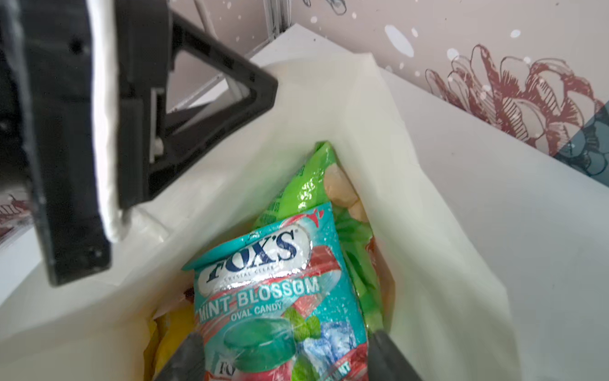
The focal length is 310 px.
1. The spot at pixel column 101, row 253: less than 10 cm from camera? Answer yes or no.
Yes.
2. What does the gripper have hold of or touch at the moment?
Apparently the Fox's candy packet.
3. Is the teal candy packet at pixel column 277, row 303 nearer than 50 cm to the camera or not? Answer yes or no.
Yes.
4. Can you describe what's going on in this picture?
The camera looks down into an open white bag holding several colourful packets, with a Fox's candy pouch at the front. A black gripper part reaches in from the upper left, and dark tips show at the bottom edge. Behind the bag are a white surface and a pinkish patterned backdrop with flower drawings.
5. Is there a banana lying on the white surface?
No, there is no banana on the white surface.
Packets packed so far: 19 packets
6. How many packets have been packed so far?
So far, 19 packets have been packed.
